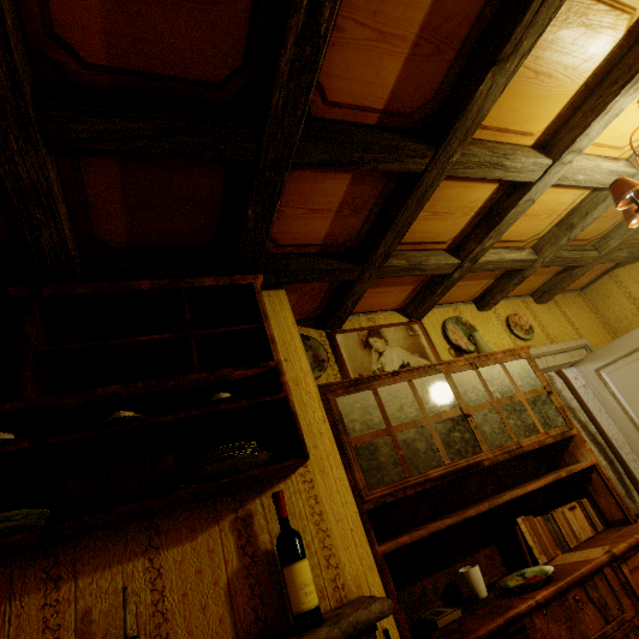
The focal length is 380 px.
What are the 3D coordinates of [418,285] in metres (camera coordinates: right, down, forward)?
(0.81, -0.28, 3.15)

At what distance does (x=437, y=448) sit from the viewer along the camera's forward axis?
222cm

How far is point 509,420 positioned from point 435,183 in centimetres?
162

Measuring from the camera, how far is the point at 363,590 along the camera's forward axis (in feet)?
5.42

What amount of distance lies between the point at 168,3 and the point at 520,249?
2932mm

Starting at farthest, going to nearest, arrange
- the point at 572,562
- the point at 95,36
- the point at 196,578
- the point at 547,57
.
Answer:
the point at 572,562 > the point at 547,57 > the point at 196,578 > the point at 95,36

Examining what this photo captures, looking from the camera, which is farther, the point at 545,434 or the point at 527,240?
the point at 527,240

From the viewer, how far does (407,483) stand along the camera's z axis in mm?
2060

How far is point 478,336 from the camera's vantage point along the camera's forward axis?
317 cm

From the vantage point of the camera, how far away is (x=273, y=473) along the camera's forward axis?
1620 mm

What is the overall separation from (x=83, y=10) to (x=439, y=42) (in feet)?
3.97

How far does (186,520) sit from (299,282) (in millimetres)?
1376

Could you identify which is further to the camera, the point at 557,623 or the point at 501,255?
the point at 501,255

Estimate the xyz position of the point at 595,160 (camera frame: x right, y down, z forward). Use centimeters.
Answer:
(168, -98, 234)

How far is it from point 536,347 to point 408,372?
1849 millimetres

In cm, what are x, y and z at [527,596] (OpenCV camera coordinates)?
(98, 130, 185)

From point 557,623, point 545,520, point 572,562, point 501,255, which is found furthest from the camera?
point 501,255

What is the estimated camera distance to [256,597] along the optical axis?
1519 mm

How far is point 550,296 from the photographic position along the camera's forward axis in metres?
4.03

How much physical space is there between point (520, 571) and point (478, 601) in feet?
1.00

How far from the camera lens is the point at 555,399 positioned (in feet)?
9.11

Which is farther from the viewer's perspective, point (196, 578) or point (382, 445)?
point (382, 445)

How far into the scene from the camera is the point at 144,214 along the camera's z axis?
67.4 inches
